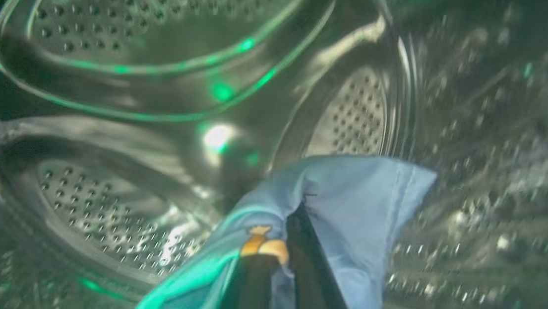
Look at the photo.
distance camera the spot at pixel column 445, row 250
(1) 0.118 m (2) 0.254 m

(2) 0.254 m

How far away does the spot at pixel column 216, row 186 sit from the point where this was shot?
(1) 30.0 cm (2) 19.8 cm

(1) 30.0 cm

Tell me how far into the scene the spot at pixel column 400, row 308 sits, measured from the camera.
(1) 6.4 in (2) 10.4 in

(2) 10.4 in

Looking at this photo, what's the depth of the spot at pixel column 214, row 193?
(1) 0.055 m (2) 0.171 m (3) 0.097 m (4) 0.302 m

(4) 0.302 m

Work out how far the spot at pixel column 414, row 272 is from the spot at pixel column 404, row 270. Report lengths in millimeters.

13 mm

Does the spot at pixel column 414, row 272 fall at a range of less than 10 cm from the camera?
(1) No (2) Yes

(1) No

